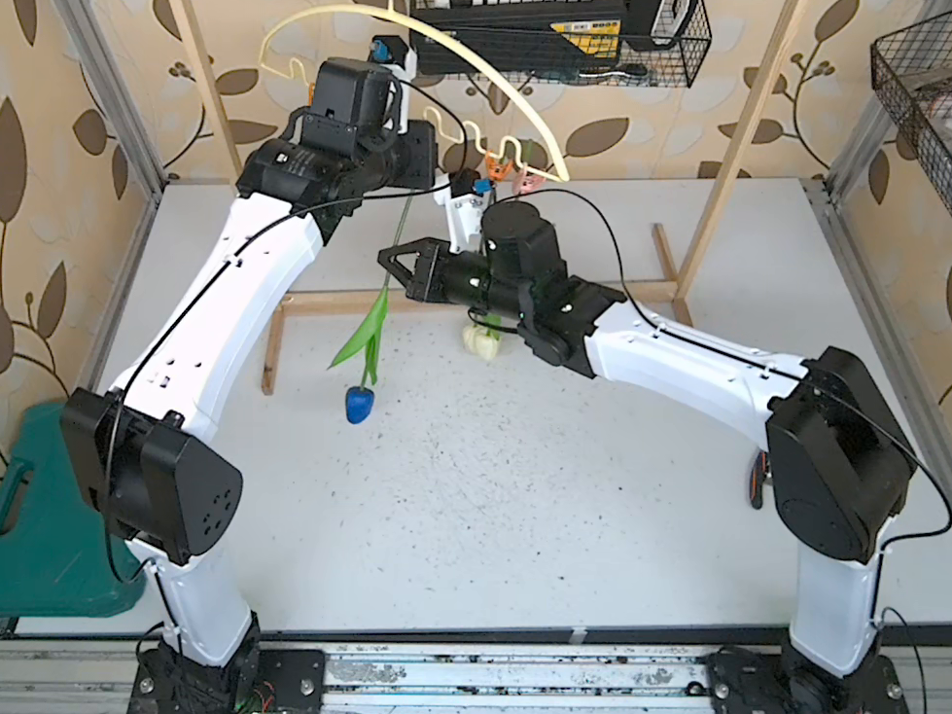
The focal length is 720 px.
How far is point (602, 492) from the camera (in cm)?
89.5
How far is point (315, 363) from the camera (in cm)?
101.5
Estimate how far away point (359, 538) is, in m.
0.861
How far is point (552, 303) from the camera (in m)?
0.700
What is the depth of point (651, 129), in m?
1.179
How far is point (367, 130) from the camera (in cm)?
60.9
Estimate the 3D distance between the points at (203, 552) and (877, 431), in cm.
48.8
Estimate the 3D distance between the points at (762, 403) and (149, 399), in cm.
42.1
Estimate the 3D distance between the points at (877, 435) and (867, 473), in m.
0.028
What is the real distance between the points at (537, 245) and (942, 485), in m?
0.683
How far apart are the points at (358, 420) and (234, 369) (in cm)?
34.0
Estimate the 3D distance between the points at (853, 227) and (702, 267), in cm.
41.6
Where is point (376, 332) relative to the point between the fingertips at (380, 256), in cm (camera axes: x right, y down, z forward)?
-0.4, 8.6, -0.4
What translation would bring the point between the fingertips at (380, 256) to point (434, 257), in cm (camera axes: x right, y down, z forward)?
6.4, 0.1, -9.3
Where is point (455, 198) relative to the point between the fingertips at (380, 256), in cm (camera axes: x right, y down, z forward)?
8.6, -6.1, -5.9
